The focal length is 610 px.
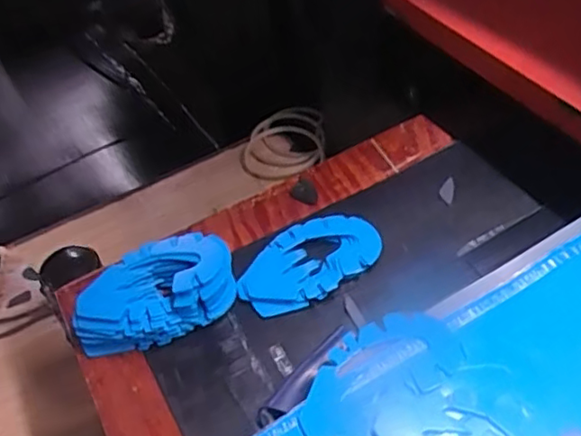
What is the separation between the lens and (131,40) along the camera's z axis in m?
1.719

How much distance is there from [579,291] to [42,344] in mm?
684

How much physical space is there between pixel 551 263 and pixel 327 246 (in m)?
0.191

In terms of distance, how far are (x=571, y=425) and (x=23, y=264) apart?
75.5cm

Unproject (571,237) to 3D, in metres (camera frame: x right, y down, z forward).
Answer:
(0.233, 0.016, 0.510)

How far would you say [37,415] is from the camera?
779 millimetres

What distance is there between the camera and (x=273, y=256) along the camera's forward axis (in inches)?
22.12

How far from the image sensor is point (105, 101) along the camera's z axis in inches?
55.22

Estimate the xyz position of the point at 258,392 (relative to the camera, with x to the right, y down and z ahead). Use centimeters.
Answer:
(-2.6, 13.7, 48.3)

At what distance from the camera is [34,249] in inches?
37.37

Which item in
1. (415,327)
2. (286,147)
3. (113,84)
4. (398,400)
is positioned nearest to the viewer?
(398,400)

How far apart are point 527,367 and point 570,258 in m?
0.109

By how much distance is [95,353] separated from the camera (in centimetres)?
52.4

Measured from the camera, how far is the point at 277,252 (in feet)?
1.851

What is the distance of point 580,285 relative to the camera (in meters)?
0.477

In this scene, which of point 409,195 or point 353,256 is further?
point 409,195

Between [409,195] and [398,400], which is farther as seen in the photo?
[409,195]

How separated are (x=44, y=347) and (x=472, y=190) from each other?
604 mm

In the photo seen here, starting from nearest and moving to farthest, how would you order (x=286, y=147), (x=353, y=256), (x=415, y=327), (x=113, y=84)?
(x=415, y=327) → (x=353, y=256) → (x=286, y=147) → (x=113, y=84)

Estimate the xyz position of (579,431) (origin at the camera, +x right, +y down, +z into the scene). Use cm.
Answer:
(18.9, 13.9, 40.2)

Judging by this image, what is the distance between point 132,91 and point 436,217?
90.7cm

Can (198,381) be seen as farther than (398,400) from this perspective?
Yes

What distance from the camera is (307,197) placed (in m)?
0.623
